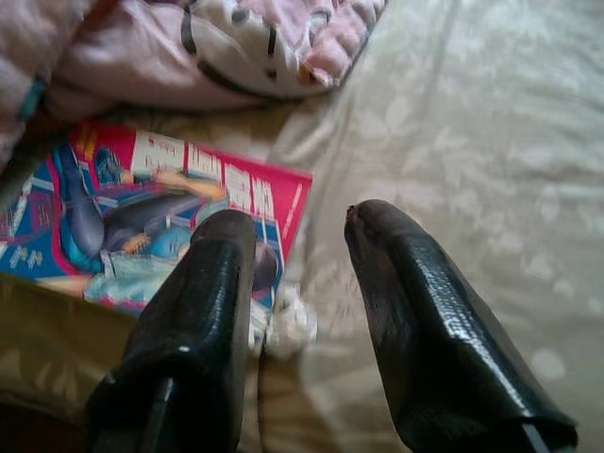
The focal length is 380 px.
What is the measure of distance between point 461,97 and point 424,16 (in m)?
0.148

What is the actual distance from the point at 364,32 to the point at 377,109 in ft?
0.374

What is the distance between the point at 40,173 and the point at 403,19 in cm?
43.4

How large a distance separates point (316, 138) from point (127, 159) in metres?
0.165

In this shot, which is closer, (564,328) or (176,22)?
(564,328)

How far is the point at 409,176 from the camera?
1.142 feet

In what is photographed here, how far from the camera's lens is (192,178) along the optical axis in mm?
309

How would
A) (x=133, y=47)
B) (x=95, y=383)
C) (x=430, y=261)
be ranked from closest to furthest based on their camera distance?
(x=430, y=261) < (x=95, y=383) < (x=133, y=47)

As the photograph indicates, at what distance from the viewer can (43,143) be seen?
0.314m

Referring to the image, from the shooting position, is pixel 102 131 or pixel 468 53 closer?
pixel 102 131

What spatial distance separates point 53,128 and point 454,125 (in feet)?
1.218

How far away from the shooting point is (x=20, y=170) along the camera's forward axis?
299 mm

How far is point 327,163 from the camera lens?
34.6 centimetres

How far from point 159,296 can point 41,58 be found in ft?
0.966

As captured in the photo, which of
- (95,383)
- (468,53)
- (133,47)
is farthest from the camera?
(468,53)

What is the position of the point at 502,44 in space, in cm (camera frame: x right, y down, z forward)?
(24.9, -22.2, 47.0)

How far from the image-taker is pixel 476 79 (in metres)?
0.429

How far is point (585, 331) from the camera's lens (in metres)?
0.288

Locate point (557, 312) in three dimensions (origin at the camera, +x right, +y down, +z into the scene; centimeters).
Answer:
(19.8, 6.9, 29.4)

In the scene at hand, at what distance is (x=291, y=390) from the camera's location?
25.6 centimetres

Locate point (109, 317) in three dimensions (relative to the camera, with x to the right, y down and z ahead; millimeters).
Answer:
(-130, 64, 258)

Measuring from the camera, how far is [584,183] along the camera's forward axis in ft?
1.184

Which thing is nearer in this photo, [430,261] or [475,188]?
[430,261]
